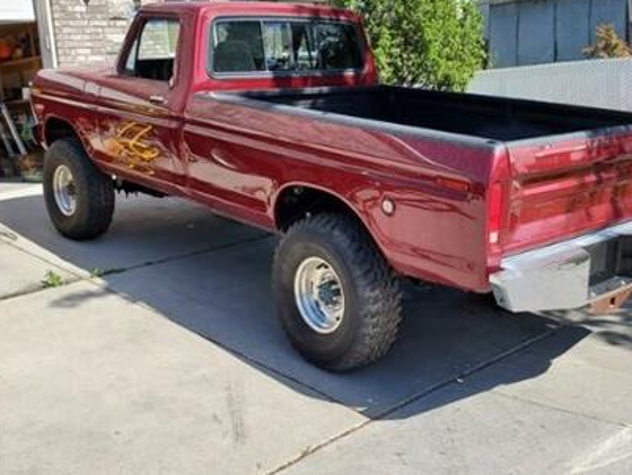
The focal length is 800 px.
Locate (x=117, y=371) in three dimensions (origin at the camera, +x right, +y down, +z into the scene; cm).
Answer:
(-111, 75, 454)

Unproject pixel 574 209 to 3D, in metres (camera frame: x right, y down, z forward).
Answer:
(1.31, -0.14, 3.99)

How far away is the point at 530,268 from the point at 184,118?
273 centimetres

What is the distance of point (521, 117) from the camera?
5.37 metres

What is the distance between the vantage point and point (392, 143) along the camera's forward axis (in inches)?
151

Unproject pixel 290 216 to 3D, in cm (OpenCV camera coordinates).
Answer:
(-16, -13, 488)

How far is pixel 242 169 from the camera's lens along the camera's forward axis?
492 centimetres

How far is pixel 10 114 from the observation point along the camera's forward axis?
12.0m

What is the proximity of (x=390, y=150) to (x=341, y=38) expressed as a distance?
9.06 feet

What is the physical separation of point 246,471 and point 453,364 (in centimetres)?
156

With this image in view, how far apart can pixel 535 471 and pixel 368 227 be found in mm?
1384

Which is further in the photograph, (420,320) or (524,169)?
(420,320)

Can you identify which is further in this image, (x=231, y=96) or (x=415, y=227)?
(x=231, y=96)

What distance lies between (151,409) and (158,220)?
399 cm

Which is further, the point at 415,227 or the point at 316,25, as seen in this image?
the point at 316,25

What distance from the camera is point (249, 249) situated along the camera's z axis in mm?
6878

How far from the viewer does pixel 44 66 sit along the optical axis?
410 inches

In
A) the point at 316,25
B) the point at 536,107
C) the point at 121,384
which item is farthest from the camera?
the point at 316,25

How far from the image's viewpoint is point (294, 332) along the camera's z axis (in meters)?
4.58

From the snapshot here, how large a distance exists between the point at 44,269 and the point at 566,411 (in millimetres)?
4189

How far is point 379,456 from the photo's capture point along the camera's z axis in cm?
359

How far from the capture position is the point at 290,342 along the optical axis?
4790mm

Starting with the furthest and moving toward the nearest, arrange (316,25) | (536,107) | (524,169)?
1. (316,25)
2. (536,107)
3. (524,169)
